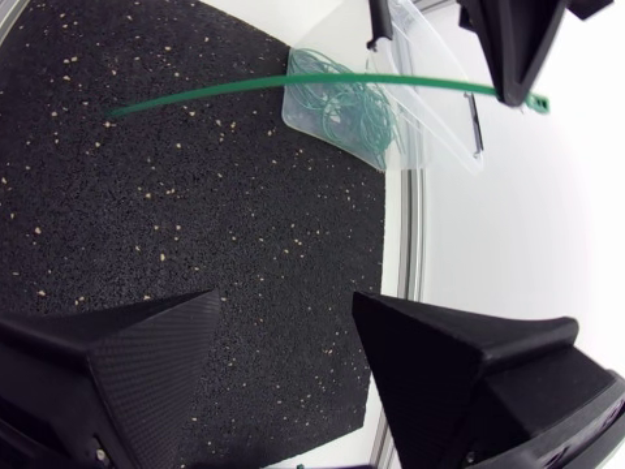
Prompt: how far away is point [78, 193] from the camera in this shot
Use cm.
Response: 19.5 centimeters

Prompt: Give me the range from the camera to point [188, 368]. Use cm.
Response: 8.2 centimeters

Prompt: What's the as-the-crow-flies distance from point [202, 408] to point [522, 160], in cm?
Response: 62.1 centimeters

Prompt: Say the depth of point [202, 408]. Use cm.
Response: 26.5 centimeters

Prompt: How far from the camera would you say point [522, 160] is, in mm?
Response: 434 millimeters

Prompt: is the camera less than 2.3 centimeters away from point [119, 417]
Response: no

